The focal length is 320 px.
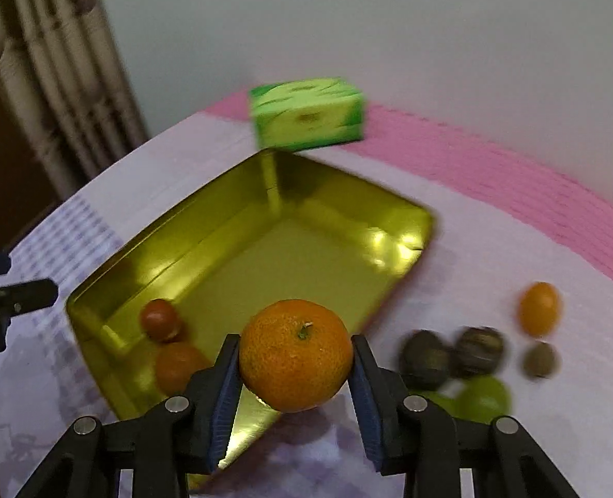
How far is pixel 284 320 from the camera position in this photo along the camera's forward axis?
102 mm

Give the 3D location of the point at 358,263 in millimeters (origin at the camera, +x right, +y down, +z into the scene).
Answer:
(41, 11, 249)

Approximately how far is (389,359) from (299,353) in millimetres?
121

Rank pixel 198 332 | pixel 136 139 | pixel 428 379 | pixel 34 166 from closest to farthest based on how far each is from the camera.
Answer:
1. pixel 428 379
2. pixel 198 332
3. pixel 34 166
4. pixel 136 139

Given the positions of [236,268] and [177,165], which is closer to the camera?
[236,268]

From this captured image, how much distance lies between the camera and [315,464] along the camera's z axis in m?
0.15

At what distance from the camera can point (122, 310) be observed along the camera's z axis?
0.23m

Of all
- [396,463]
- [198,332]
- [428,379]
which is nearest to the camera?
[396,463]

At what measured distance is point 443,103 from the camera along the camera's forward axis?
1.246 ft

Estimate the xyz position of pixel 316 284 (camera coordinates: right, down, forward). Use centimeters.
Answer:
(0.7, 2.7, 24.0)

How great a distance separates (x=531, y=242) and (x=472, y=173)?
0.11 m

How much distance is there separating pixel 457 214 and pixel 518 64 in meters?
0.22

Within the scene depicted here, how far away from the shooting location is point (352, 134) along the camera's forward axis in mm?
369

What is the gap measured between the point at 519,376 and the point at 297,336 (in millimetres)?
176

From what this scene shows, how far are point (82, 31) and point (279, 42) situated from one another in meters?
0.80

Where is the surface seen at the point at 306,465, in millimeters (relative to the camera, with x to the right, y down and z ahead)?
(1, 123, 152)

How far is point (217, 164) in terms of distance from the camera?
1.220 feet

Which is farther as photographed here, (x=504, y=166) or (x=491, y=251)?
(x=504, y=166)

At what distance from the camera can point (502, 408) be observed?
0.441 feet

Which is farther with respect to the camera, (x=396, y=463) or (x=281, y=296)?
(x=281, y=296)

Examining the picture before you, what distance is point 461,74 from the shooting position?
0.33m

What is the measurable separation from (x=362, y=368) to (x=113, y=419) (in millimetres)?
195

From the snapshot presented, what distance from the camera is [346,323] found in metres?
0.21
